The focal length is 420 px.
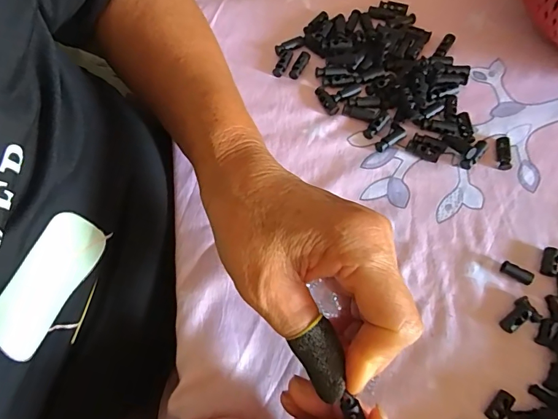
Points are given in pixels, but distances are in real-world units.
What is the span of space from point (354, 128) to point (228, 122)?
0.448ft

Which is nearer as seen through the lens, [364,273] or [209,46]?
[364,273]

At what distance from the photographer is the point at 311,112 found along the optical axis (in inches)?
13.41

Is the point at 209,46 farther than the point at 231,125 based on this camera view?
Yes

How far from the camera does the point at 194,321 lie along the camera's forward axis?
0.894ft

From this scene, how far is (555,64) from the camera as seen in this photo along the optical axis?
1.182 ft

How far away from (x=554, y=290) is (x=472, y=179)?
0.089 meters

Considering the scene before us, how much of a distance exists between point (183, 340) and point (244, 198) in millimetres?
121

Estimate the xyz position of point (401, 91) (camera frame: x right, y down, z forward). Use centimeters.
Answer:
(9.3, -9.1, 33.2)

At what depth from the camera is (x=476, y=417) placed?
10.20 inches

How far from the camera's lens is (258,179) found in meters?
0.206

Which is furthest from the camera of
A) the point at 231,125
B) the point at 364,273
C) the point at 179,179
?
the point at 179,179

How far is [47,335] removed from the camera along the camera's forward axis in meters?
0.223

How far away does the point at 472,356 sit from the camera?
273 millimetres

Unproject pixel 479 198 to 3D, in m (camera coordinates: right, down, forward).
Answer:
(0.143, -0.008, 0.315)

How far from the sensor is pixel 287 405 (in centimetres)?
21.9

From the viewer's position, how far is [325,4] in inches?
14.84

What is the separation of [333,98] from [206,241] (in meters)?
0.152

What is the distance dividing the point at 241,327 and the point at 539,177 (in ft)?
0.791

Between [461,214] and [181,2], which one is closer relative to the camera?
[181,2]

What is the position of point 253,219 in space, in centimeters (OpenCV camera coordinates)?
(-1.2, 0.5, 19.6)

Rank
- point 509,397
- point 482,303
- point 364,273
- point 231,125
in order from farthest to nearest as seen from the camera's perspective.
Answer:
point 482,303 > point 509,397 > point 231,125 > point 364,273

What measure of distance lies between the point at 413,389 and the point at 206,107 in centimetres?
21.0
